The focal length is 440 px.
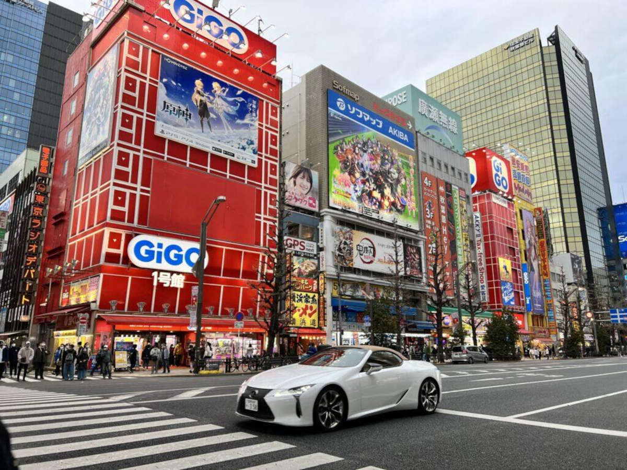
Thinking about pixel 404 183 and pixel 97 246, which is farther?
pixel 404 183

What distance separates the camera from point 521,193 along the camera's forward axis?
78125 mm

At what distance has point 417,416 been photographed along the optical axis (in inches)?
324

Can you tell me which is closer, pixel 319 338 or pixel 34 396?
pixel 34 396

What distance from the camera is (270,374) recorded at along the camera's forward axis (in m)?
7.43

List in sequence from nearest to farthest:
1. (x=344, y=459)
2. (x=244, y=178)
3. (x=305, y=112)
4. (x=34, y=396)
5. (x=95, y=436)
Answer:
(x=344, y=459) < (x=95, y=436) < (x=34, y=396) < (x=244, y=178) < (x=305, y=112)

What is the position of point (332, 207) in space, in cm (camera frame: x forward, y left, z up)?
(4703, -198, 293)

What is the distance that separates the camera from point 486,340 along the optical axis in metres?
46.0

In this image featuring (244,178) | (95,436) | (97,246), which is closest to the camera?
(95,436)

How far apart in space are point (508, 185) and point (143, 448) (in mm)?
79220

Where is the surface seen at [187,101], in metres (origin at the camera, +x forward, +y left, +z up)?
(35.81, 10.27, 10.86)

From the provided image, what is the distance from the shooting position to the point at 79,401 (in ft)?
33.8

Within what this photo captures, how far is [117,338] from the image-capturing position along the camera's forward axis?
27.7 metres

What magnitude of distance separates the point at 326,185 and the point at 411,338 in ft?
67.1

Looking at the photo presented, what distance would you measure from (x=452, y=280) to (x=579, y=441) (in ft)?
181

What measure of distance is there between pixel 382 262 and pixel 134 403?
143 ft

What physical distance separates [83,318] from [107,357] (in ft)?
13.7

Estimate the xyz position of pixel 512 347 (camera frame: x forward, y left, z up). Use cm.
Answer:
(4497, -2037, -1145)

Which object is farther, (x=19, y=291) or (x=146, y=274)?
(x=19, y=291)

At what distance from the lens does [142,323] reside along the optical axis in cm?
2848

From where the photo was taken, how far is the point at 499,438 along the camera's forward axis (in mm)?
6383

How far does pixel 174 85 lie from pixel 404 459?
3547cm

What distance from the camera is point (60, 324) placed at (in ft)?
107
